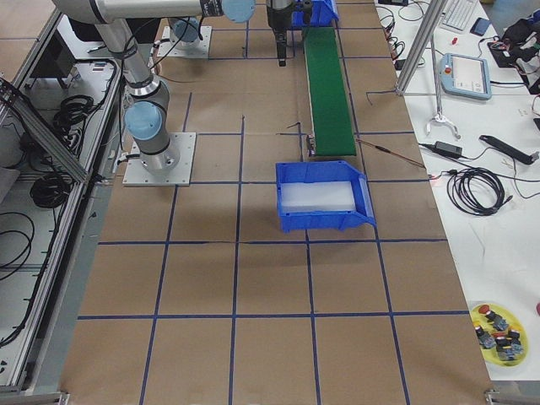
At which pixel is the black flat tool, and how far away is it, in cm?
(516, 153), 131.9 cm
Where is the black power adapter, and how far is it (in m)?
(453, 150), 1.312 m
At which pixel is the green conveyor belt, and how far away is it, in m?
(332, 121), 1.236 m
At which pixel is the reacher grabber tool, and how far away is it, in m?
(439, 117), 1.420 m
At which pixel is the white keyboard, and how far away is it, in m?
(457, 18), 1.770 m
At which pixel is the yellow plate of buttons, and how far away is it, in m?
(503, 338), 0.949 m
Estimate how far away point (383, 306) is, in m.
0.953
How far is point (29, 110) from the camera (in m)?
1.528
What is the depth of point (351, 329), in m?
0.925
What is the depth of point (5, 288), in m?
1.632
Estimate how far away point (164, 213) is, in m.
1.119
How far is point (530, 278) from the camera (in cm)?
106.5
